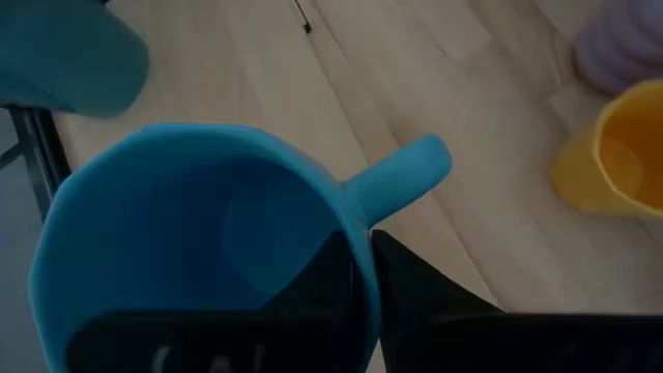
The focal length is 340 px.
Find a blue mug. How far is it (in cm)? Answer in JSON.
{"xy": [197, 216], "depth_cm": 13.5}
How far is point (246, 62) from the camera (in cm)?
22.8
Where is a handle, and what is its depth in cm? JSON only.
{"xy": [397, 180], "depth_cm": 9.1}
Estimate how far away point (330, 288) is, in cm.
6.7
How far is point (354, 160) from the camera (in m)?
0.20
